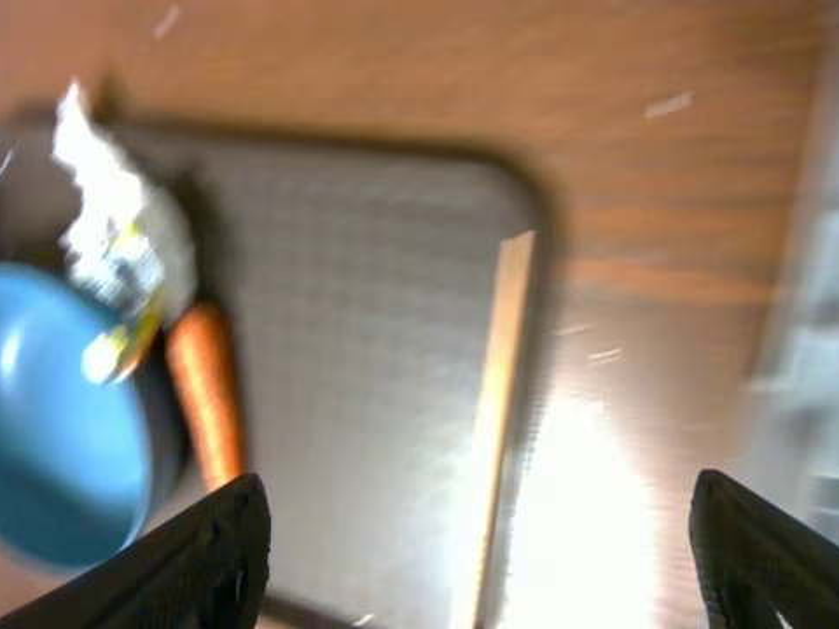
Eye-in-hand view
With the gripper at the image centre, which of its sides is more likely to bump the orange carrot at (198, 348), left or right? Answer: left
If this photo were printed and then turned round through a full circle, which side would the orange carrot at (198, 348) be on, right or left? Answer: left
